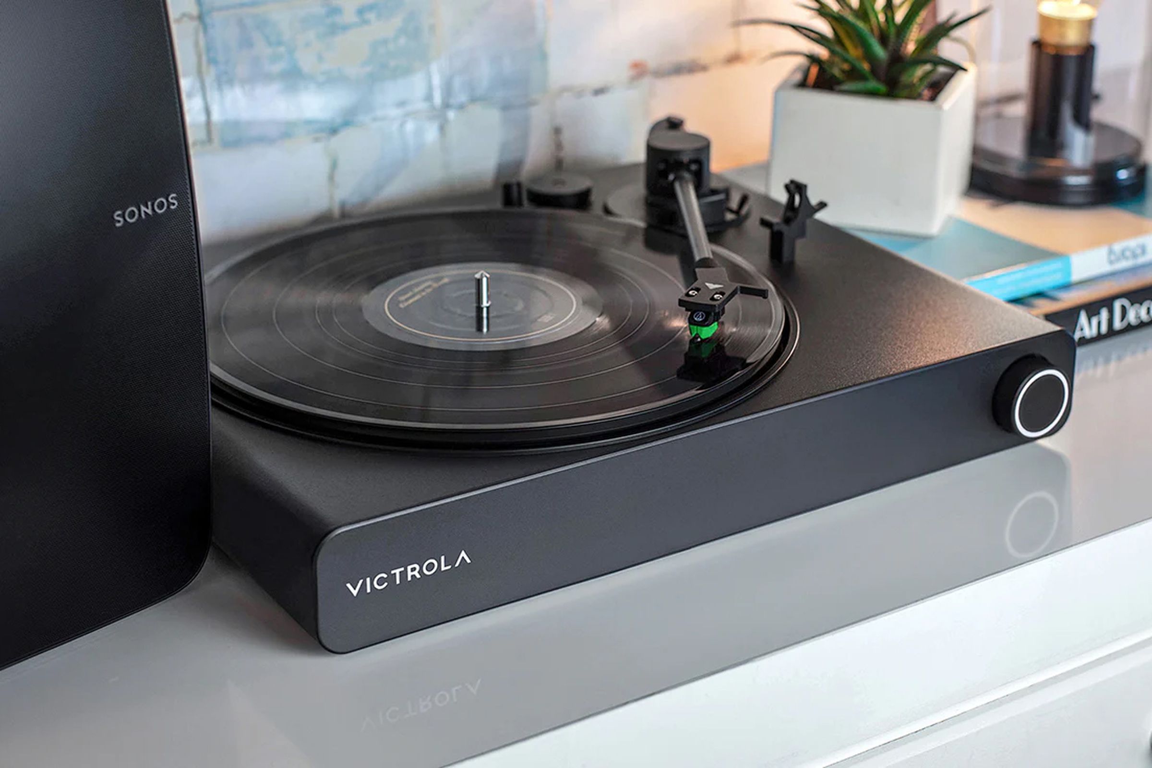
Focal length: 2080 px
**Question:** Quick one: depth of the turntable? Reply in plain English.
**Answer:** Roughly 95.5 cm from the viewpoint.

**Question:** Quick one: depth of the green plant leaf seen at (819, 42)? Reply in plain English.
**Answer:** Roughly 126.0 cm from the viewpoint.

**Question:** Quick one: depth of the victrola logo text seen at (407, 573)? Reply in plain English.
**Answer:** Roughly 88.3 cm from the viewpoint.

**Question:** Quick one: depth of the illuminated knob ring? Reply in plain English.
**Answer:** Roughly 101.6 cm from the viewpoint.

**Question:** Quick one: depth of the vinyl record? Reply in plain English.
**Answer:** Roughly 98.9 cm from the viewpoint.

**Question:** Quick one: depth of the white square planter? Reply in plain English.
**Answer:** Roughly 123.6 cm from the viewpoint.

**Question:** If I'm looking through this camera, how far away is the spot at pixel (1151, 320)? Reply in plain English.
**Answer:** I'd estimate 118.2 cm.

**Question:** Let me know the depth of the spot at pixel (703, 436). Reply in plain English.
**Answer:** The camera is 92.9 cm from the spot at pixel (703, 436).

